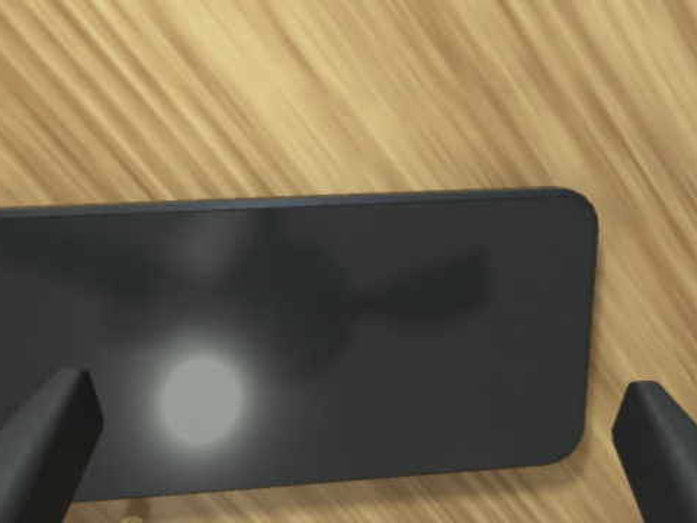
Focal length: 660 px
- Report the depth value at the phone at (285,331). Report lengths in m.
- 0.160 m
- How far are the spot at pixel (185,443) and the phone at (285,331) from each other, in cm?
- 3.8 cm
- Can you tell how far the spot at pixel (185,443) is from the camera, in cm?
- 16.5 cm
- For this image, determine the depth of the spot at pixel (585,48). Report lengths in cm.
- 15.9 cm
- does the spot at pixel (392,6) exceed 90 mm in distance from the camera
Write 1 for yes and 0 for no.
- 1
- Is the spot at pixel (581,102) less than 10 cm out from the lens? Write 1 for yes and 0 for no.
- 0
